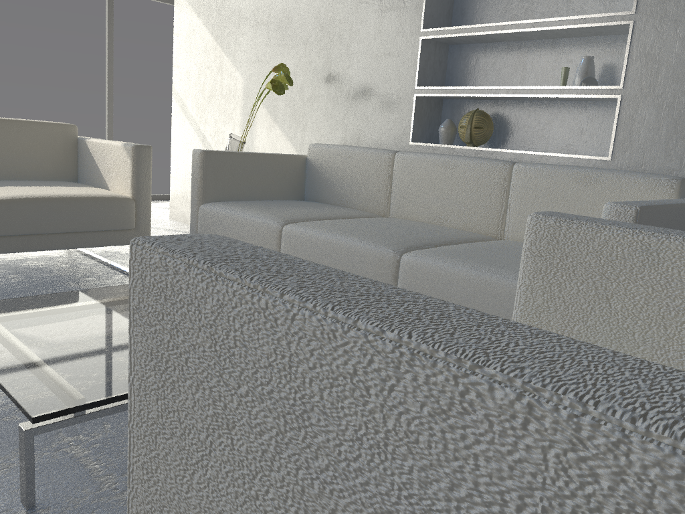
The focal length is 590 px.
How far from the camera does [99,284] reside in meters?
2.52

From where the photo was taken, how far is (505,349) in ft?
0.92

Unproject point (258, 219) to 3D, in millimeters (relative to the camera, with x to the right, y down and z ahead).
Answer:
(-324, -143, 2289)

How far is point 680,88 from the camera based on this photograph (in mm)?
1981

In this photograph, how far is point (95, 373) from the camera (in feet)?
3.87

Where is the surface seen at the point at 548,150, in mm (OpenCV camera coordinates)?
(882, -454, 2542)

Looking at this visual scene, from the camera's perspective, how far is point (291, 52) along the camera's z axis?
10.9 ft

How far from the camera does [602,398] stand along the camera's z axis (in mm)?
232

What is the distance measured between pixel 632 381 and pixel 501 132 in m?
2.59

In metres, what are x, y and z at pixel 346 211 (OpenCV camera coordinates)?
(0.02, -0.20, 2.59)

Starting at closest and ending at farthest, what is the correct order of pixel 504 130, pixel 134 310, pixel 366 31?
pixel 134 310 → pixel 504 130 → pixel 366 31

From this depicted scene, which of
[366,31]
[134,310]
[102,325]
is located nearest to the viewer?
[134,310]

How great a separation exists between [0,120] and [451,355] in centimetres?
299

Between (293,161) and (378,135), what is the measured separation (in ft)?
1.44

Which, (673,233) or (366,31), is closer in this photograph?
(673,233)

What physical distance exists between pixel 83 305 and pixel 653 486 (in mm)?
1613

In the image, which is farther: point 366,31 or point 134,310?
point 366,31

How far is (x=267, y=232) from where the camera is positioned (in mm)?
2248

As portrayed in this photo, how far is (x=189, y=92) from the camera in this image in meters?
4.09

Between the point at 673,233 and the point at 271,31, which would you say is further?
the point at 271,31

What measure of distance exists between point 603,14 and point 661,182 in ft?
2.32

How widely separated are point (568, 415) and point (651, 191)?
1858 millimetres

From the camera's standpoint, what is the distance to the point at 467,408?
26 cm
